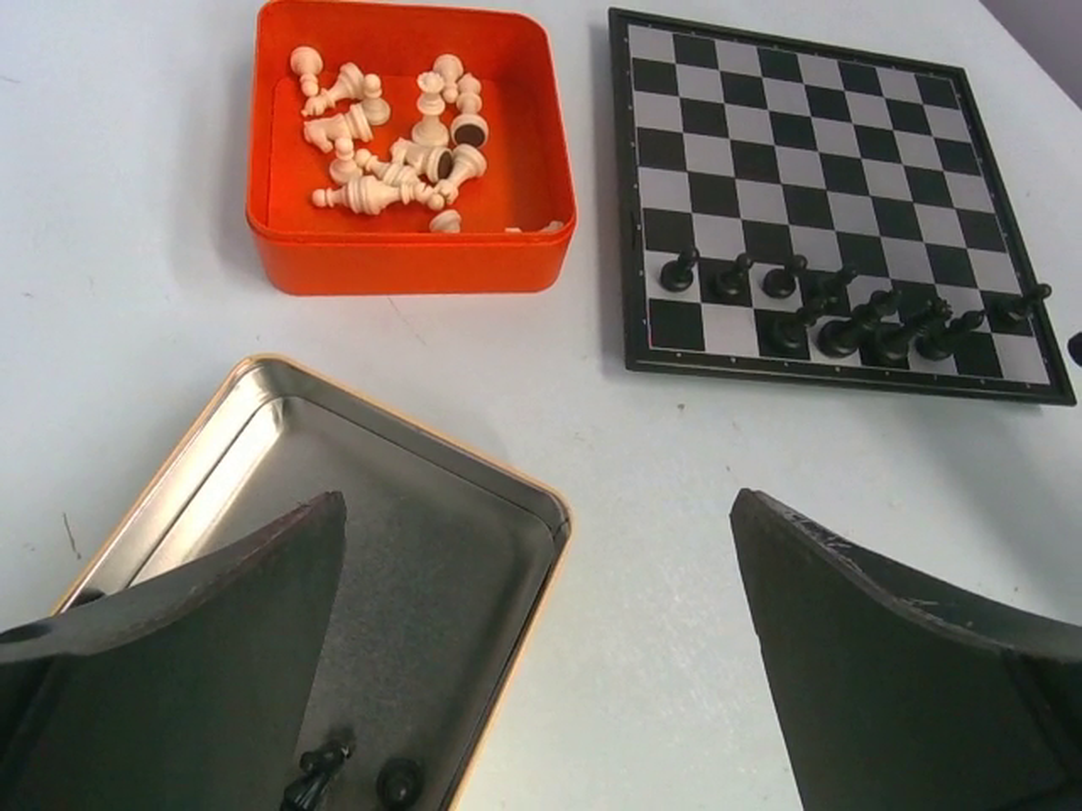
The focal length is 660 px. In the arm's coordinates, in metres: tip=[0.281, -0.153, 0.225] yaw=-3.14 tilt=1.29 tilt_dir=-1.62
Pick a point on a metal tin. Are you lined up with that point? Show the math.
Metal tin: at (508, 482)
Where the gripper would land if lowered straight down: (476, 605)
Error right in the picture ≈ 0.011 m
Error up in the picture ≈ 0.055 m
Picture right, in the arm's axes = (cos(yaw), sin(yaw)) = (cos(-3.14), sin(-3.14)) = (-1.000, -0.002)
Picture up, in the arm's axes = (-sin(yaw), cos(yaw)) = (0.002, -1.000)
Move = error right × picture right + error up × picture up = 0.011 × (-1.000, -0.002) + 0.055 × (0.002, -1.000) = (-0.011, -0.055) m
Target = tip + move = (0.281, -0.153) + (-0.011, -0.055) = (0.270, -0.208) m
Length of the move = √((-0.011)² + (-0.055)²) = 0.056 m
Lined up (within 0.02 m)? 0.056 ≥ 0.02, so no
